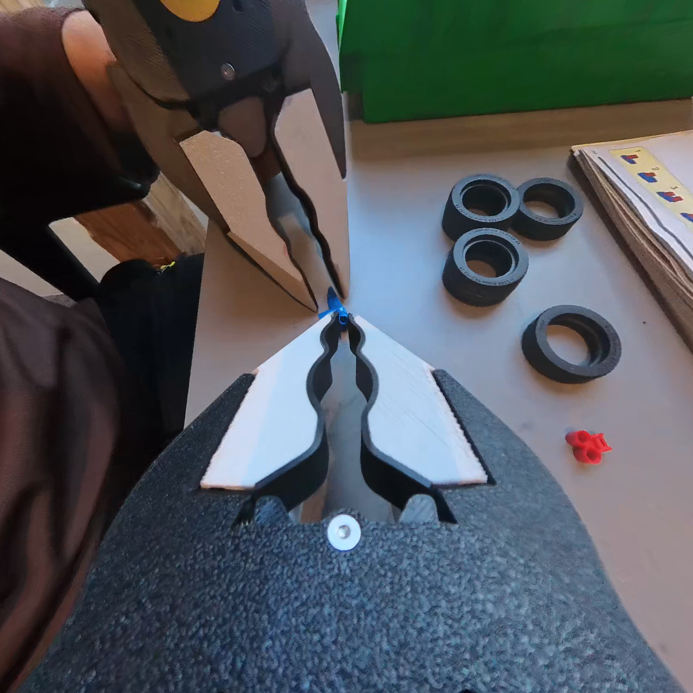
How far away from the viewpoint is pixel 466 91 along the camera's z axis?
0.226 metres

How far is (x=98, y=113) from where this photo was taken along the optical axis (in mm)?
195

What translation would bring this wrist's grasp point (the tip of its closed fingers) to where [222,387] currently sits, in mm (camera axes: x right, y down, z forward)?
(-72, 38, 18)

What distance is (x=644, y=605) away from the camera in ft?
0.402

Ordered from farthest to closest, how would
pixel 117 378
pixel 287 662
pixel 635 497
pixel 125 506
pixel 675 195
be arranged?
pixel 117 378 > pixel 675 195 > pixel 635 497 > pixel 125 506 > pixel 287 662

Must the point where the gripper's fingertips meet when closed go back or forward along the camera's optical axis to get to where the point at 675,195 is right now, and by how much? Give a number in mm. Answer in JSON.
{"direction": "forward", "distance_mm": 29}

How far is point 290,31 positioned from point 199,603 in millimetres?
194

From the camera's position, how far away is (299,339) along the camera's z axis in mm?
114

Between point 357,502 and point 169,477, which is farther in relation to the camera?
point 357,502

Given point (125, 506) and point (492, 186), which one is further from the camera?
point (492, 186)

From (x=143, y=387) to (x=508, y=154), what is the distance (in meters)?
0.358

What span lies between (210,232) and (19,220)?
0.187 metres

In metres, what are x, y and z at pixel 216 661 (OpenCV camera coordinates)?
(-0.017, 0.041, 0.038)

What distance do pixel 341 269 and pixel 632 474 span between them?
0.180m

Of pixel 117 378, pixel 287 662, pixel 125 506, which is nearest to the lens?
pixel 287 662

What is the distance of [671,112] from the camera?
23.1 cm

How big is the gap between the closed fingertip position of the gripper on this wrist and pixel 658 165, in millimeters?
239

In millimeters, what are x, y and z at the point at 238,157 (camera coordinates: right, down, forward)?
(-51, -90, 138)

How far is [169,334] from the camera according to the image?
281mm

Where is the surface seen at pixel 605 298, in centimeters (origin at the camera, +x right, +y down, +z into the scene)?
(15.7, -2.9, 17.6)

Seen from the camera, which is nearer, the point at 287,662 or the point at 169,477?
the point at 287,662

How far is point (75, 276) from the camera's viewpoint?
37.7 cm

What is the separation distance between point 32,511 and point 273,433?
194 millimetres

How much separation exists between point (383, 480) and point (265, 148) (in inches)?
7.27

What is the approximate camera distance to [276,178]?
0.232m

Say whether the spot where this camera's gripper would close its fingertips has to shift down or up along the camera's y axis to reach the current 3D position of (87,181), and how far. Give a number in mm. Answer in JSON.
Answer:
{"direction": "up", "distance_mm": 122}

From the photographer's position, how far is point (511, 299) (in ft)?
0.590
